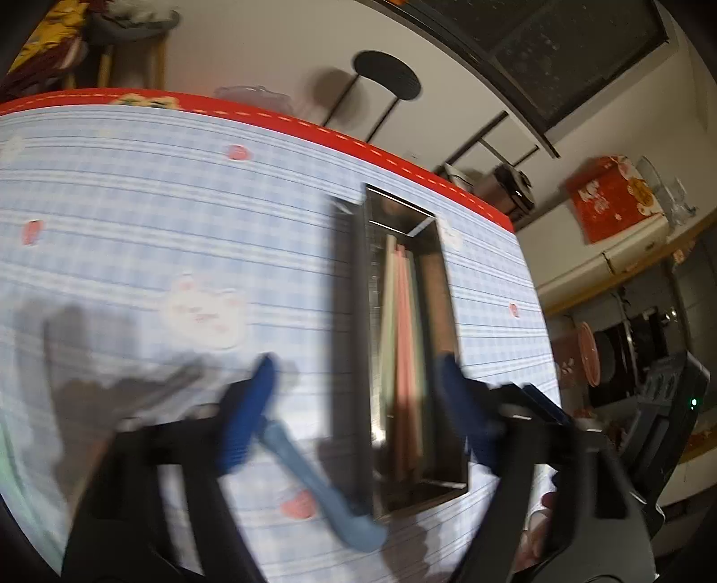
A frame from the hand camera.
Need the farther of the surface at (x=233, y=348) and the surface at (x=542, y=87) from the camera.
surface at (x=542, y=87)
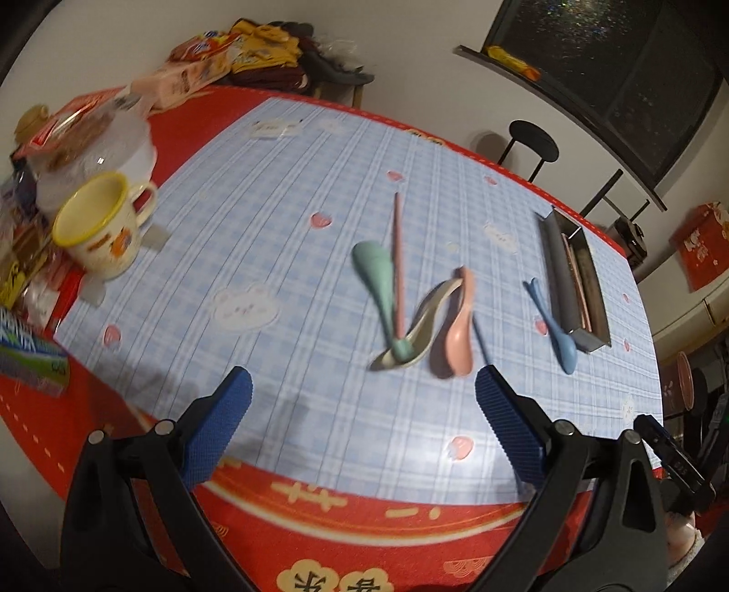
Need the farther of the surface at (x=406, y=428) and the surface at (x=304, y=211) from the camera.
surface at (x=304, y=211)
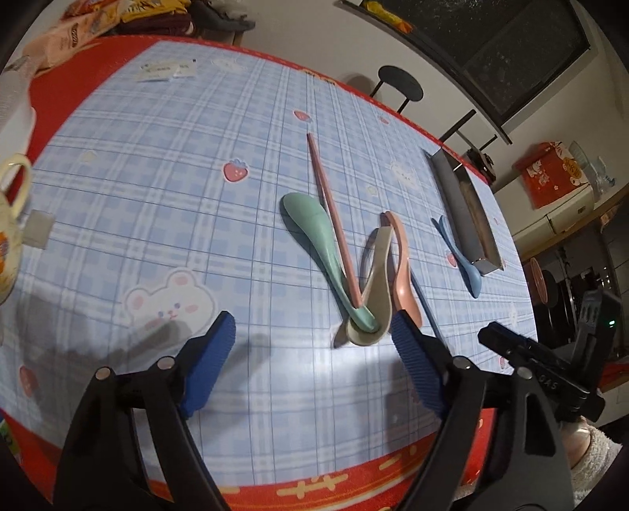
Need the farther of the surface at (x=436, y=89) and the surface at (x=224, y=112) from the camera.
surface at (x=436, y=89)
